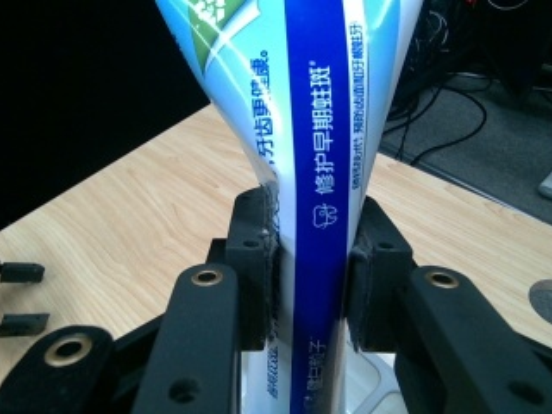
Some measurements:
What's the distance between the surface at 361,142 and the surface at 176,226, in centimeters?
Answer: 40.3 centimeters
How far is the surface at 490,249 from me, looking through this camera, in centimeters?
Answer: 37.3 centimeters
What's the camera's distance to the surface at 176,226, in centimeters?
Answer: 45.2 centimeters
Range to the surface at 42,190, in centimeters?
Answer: 75.0 centimeters
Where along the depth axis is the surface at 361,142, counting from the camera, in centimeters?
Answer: 7.4 centimeters
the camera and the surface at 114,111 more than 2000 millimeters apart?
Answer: no
